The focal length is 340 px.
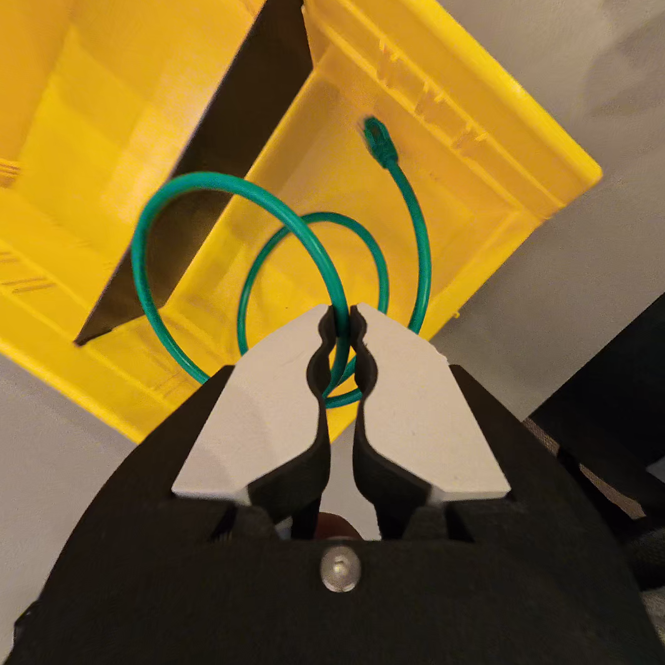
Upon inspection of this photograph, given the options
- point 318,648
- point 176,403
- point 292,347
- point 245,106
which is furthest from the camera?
point 176,403

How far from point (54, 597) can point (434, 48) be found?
0.554ft

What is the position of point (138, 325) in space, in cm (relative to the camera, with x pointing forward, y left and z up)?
(21.6, 12.1, 0.5)

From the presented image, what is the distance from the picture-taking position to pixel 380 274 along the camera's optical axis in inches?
8.26

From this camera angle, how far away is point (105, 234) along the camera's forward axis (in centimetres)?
24.1

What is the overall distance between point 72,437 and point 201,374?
0.714ft

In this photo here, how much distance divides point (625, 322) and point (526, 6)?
20.0cm

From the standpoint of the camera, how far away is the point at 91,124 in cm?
22.1

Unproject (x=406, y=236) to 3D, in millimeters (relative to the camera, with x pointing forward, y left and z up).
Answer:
(219, -49, 63)

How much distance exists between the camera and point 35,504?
343 millimetres

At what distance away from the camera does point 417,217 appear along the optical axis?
164mm

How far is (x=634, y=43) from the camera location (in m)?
0.180

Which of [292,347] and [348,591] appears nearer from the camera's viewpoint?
[348,591]

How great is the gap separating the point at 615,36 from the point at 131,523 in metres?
0.299

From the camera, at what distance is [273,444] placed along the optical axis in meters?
0.072

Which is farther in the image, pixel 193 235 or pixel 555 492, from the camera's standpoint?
pixel 193 235

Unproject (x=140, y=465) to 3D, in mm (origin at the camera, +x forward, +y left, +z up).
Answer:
(69, 38, -27)

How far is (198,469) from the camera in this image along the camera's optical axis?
67mm

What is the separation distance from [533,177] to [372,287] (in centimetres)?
11.5

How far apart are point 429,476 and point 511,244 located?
0.140 meters

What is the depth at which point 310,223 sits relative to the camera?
21.3cm

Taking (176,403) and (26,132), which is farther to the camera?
(26,132)

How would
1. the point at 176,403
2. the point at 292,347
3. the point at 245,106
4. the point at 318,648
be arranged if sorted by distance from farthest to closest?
the point at 176,403 → the point at 245,106 → the point at 292,347 → the point at 318,648
